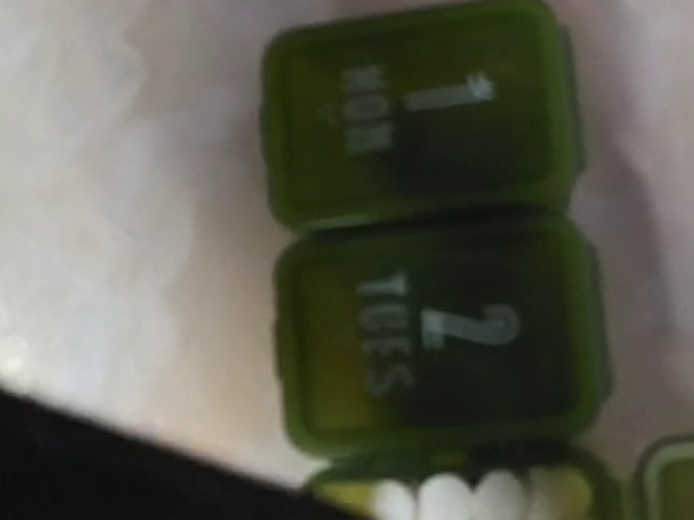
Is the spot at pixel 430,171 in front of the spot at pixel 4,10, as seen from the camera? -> yes
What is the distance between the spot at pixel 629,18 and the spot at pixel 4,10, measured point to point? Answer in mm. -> ~110 mm
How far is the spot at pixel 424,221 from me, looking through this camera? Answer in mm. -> ~125 mm
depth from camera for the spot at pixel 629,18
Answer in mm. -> ~146 mm
